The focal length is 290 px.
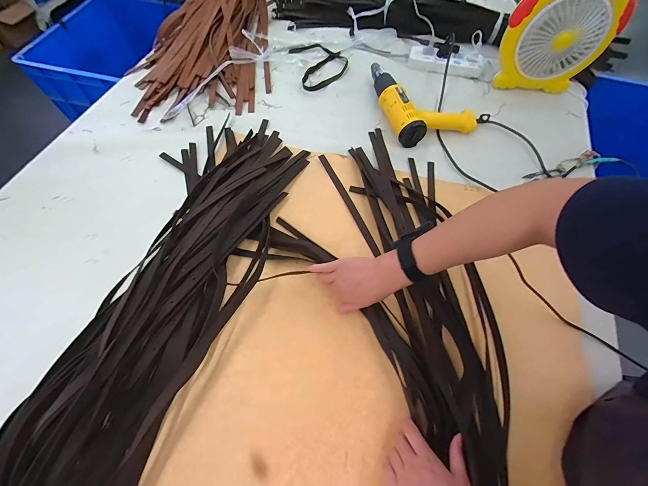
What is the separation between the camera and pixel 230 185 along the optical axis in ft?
1.941

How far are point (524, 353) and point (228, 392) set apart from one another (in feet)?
1.610

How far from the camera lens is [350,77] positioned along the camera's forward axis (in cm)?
83.4

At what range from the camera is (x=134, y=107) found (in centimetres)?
74.7

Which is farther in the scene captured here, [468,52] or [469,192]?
[468,52]

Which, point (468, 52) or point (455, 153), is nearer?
point (455, 153)

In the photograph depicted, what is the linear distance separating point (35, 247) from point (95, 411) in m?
0.363

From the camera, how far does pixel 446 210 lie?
0.608m

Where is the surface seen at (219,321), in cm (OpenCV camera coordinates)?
(-17.8, 13.3, 49.5)

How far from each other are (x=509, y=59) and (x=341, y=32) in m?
0.494

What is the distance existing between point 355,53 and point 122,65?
4.758ft

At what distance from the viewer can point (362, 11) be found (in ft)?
2.972

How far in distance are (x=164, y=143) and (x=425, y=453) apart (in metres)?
0.793

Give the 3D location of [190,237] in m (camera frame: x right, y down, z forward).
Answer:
(-0.245, -0.010, 0.533)

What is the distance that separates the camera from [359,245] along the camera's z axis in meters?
0.587

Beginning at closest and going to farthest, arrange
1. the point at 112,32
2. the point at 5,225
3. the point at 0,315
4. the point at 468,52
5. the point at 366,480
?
the point at 366,480 < the point at 0,315 < the point at 5,225 < the point at 468,52 < the point at 112,32

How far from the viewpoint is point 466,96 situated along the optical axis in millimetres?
804

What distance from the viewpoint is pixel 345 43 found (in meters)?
0.879

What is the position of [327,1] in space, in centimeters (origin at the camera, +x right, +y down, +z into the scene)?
(1.2, -78.3, 94.3)

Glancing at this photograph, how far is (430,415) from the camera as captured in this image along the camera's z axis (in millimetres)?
419

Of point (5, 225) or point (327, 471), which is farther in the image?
point (5, 225)

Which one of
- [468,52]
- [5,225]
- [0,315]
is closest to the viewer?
[0,315]

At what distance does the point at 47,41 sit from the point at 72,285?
1.480 meters
